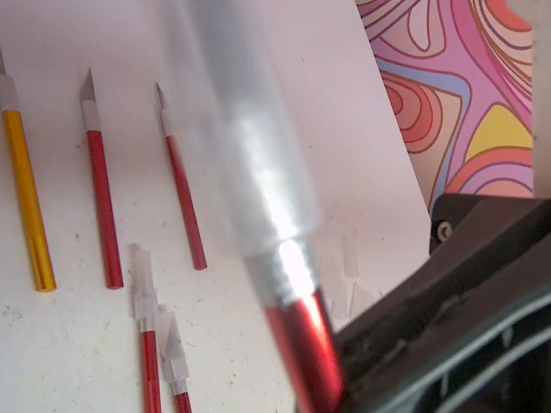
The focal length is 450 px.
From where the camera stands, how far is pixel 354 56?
0.655m

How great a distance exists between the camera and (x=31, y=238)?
27.5cm

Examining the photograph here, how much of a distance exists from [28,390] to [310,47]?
17.55 inches

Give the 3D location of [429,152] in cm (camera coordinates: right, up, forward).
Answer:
(25.3, 8.5, 71.0)

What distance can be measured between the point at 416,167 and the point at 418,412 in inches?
27.68

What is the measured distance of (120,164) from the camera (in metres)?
0.331

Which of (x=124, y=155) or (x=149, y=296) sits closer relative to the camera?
(x=149, y=296)

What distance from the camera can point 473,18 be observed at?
65.8 centimetres

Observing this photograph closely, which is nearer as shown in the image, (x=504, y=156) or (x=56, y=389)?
(x=56, y=389)

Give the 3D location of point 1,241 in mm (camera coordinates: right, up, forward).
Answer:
(-130, -19, 268)

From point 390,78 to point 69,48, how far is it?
1.746ft

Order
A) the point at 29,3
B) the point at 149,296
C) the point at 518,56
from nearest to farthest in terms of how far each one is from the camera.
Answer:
the point at 149,296, the point at 29,3, the point at 518,56

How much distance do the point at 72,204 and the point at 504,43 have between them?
599 millimetres

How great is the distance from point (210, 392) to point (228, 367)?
21 mm

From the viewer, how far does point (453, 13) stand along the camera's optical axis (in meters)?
0.679

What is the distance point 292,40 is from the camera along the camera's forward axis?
546 mm

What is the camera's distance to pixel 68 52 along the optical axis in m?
0.340

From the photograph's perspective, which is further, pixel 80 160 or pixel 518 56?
pixel 518 56

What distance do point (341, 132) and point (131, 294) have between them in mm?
331

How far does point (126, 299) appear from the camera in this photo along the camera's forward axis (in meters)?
0.297

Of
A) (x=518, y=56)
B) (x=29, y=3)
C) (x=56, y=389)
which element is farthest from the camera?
(x=518, y=56)

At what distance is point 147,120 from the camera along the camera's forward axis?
36.1cm

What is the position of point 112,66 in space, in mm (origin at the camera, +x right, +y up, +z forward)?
(-102, 86, 360)
